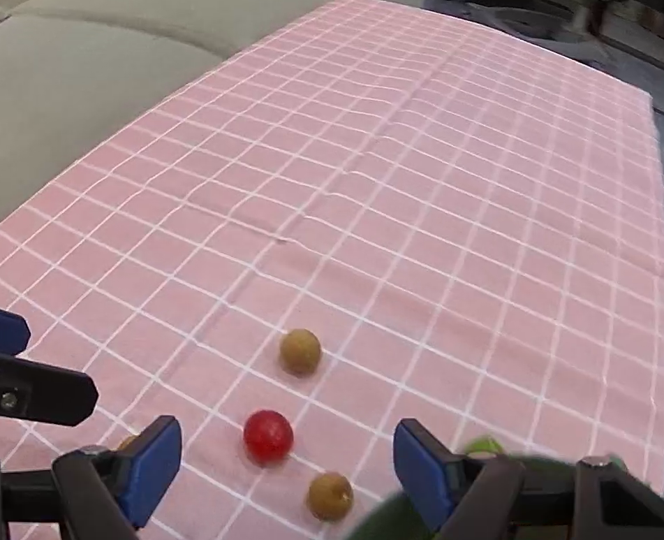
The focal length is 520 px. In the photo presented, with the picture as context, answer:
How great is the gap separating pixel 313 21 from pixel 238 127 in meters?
0.377

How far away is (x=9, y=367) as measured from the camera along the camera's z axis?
0.128 m

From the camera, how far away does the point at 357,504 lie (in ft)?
0.893

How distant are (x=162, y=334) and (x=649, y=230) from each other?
0.488 metres

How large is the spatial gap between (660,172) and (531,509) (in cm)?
65.6

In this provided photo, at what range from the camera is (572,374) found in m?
0.350

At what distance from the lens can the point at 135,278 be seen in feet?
1.230

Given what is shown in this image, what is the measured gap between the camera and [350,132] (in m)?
0.541

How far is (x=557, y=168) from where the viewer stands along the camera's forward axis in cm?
54.1

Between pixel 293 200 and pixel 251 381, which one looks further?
pixel 293 200

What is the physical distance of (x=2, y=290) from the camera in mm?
353

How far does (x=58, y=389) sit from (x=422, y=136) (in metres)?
0.476

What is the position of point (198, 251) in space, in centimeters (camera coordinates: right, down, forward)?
(-10.3, -1.5, 39.8)

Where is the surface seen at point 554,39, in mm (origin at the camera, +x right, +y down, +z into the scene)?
(940, -968, 1895)

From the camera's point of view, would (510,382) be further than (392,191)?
No

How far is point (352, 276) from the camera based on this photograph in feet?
1.294

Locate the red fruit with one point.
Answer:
(267,436)
